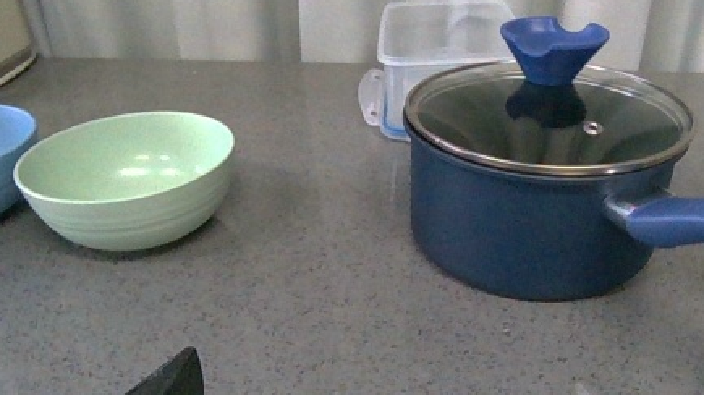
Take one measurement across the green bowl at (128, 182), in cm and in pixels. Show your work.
Real size ≈ 12.8 cm
Edge pixels: (15, 181), (229, 181)
Size in pixels = 229 - 15 = 214 px
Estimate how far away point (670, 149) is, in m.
0.340
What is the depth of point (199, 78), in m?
0.713
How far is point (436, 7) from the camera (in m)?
0.709
